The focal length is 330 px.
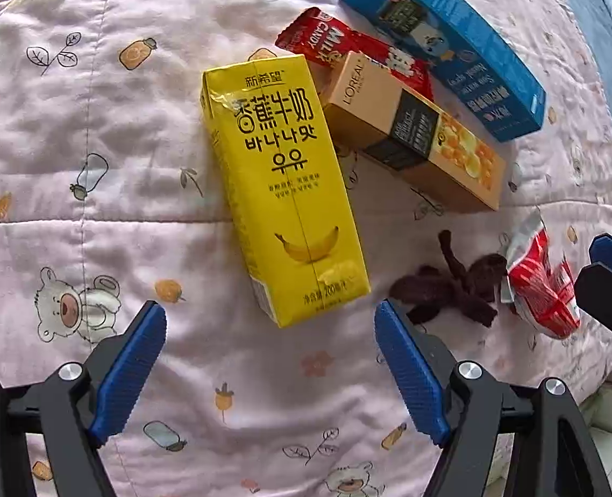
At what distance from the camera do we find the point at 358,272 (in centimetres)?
15.3

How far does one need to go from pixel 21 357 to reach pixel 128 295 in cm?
8.4

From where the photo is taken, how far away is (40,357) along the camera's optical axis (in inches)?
5.28

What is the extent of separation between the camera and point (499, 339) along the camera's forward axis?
0.786ft

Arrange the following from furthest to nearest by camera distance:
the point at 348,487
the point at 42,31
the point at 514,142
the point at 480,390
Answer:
1. the point at 514,142
2. the point at 348,487
3. the point at 42,31
4. the point at 480,390

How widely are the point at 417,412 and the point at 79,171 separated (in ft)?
0.596

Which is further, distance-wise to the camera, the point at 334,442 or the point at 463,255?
the point at 463,255

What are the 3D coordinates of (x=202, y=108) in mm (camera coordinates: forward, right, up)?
(156, -53, 73)

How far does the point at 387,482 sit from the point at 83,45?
0.370 meters

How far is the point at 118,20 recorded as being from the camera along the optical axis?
0.139 metres

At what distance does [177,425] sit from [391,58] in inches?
10.09

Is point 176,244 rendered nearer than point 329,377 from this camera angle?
Yes

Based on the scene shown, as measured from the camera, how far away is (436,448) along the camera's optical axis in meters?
0.226

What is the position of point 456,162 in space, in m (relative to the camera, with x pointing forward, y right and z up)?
(0.170, 0.087, 0.046)

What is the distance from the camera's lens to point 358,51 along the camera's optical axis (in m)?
0.163

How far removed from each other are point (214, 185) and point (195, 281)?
5.0 centimetres

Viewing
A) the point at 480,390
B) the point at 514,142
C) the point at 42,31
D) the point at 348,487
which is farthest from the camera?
the point at 514,142

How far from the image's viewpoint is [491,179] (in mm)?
180

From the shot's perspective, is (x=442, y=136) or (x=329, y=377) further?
(x=329, y=377)

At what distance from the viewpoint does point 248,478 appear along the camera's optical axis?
0.588 feet

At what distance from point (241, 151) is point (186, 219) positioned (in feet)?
0.172

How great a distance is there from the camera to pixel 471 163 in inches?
6.85

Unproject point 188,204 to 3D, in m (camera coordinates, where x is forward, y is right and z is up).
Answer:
(0.161, -0.060, 0.022)
